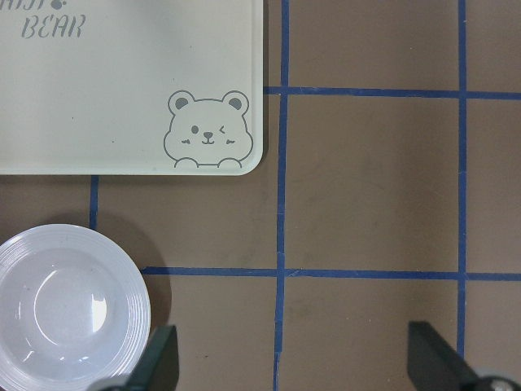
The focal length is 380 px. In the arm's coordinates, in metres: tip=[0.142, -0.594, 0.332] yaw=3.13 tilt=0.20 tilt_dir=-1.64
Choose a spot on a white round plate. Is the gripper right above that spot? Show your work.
White round plate: pixel (75, 305)
Where the gripper would land: (269, 261)
Gap right in the picture ~ -0.251 m
Gap up in the picture ~ -0.050 m
Picture right, in the arm's axes = (cos(yaw), sin(yaw)) = (cos(3.13), sin(3.13)) = (-1.000, 0.012)
Picture up, in the arm's axes = (-sin(yaw), cos(yaw)) = (-0.012, -1.000)
Move = gap right * picture right + gap up * picture up = -0.251 * (-1.000, 0.012) + (-0.050) * (-0.012, -1.000) = (0.252, 0.047) m
Target = tip + move = (0.142, -0.594) + (0.252, 0.047) = (0.394, -0.547) m
Length of the move = sqrt(0.252**2 + 0.047**2) = 0.256 m
Lined up (within 0.02 m)? 0.256 >= 0.02, so no
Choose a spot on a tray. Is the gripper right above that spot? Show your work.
Tray: pixel (116, 85)
Where the gripper would land: (269, 261)
Gap right in the picture ~ -0.197 m
Gap up in the picture ~ 0.235 m
Picture right, in the arm's axes = (cos(yaw), sin(yaw)) = (cos(3.13), sin(3.13)) = (-1.000, 0.012)
Picture up, in the arm's axes = (-sin(yaw), cos(yaw)) = (-0.012, -1.000)
Move = gap right * picture right + gap up * picture up = -0.197 * (-1.000, 0.012) + 0.235 * (-0.012, -1.000) = (0.194, -0.237) m
Target = tip + move = (0.142, -0.594) + (0.194, -0.237) = (0.336, -0.831) m
Length of the move = sqrt(0.194**2 + (-0.237)**2) = 0.306 m
Lined up (within 0.02 m)? 0.306 >= 0.02, so no
